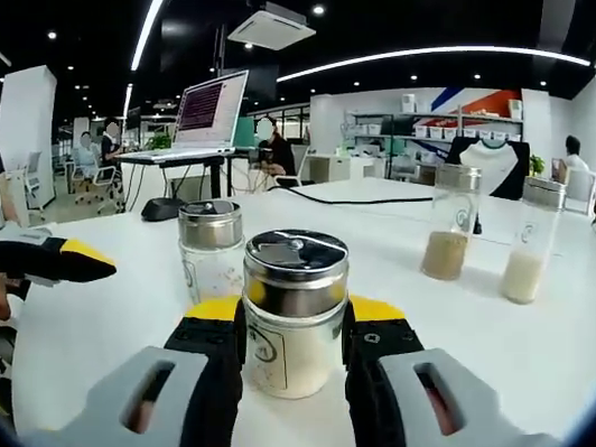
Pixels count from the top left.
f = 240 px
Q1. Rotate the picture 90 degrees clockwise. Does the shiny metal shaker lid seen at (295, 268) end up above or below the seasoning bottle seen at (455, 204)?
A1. Above

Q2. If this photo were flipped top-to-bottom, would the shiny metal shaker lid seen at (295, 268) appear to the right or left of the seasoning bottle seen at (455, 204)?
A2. Left

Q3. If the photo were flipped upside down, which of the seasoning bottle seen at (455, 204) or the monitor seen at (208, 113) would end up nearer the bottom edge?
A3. The monitor

